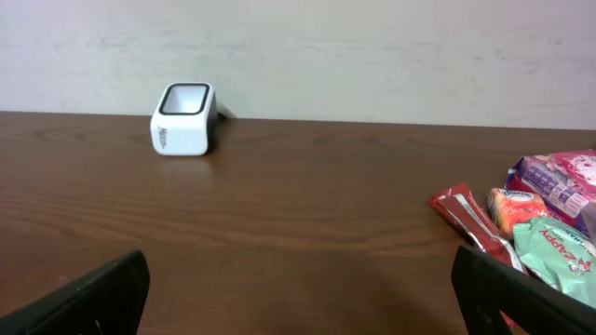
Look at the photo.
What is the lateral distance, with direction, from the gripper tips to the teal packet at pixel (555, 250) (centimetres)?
The lateral move that lines the hand up with the teal packet at pixel (555, 250) is 22.9 cm right.
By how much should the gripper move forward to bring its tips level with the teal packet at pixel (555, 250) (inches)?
The forward distance from the fingertips along the gripper's axis to the teal packet at pixel (555, 250) is 5.5 in.
